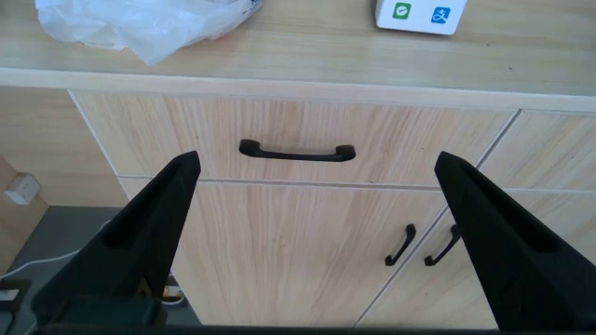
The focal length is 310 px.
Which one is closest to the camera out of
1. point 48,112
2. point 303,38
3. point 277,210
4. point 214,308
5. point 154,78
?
point 154,78

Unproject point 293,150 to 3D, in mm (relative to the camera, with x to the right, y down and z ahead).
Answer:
(-7, -23, 325)

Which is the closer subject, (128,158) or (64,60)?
(64,60)

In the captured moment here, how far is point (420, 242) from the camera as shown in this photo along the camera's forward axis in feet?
1.592

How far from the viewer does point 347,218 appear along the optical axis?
430 mm

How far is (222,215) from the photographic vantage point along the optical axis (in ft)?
1.410

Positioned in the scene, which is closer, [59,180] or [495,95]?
[495,95]

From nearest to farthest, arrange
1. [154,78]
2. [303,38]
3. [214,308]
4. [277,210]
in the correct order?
1. [154,78]
2. [303,38]
3. [277,210]
4. [214,308]

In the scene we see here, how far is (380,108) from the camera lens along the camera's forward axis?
28.2 centimetres

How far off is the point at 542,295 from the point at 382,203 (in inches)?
13.18

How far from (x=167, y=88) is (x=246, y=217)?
21.9 centimetres

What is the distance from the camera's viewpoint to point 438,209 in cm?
41.6

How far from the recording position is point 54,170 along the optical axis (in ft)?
3.634

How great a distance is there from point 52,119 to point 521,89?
116.9cm

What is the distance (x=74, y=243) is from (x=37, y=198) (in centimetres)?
22.1

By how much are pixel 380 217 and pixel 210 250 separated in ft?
0.939

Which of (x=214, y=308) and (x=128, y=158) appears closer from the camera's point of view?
(x=128, y=158)

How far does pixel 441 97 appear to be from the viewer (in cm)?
27.6

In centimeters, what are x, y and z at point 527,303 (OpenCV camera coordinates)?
(5.7, 3.3, 7.7)

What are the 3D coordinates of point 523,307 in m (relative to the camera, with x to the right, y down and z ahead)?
(0.057, 0.034, 0.078)

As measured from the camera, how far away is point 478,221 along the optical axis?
0.099 metres

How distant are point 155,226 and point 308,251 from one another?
446mm

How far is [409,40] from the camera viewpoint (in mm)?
337
